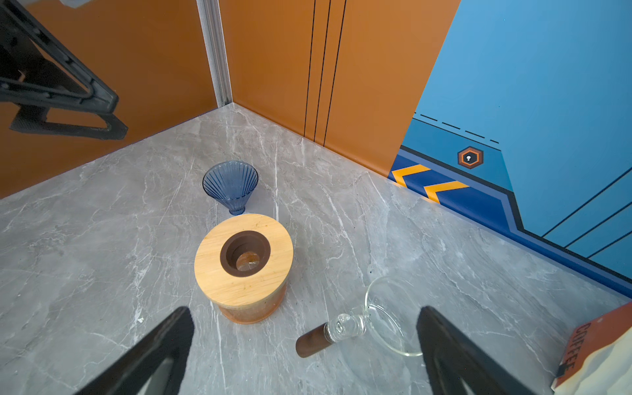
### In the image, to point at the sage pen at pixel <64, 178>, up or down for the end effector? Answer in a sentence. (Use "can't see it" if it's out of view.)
can't see it

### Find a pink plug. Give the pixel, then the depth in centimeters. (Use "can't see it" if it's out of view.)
can't see it

### Where in the image do you see the brown handle, and how far from the camera (in centimeters)? (Use "can't see it" if it's out of view.)
<314, 340>, 24.7 cm

